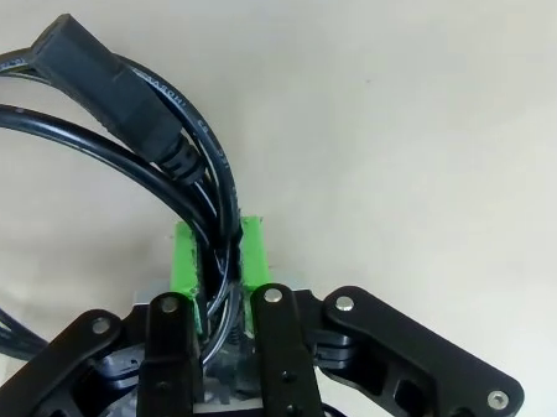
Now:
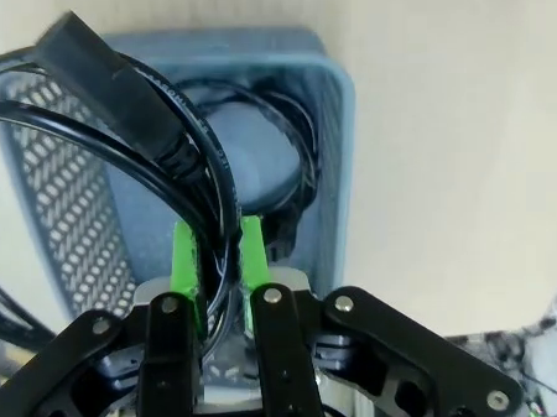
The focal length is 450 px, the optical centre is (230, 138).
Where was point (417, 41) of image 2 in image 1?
hidden
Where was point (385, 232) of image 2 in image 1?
out of view
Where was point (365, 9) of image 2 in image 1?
hidden
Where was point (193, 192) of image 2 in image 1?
on the gripper
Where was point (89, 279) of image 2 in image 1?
out of view
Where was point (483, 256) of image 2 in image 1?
out of view
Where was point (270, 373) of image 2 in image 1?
on the gripper
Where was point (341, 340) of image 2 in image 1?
on the gripper
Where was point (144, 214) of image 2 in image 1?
out of view
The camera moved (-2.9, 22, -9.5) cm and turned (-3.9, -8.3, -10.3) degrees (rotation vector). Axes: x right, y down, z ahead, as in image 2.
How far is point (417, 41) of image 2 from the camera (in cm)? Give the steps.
Match in image 1: hidden, so can't triangulate
Depth ~ 33.1 cm
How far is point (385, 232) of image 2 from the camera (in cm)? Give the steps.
Match in image 1: out of view, so can't triangulate
Depth ~ 41.4 cm
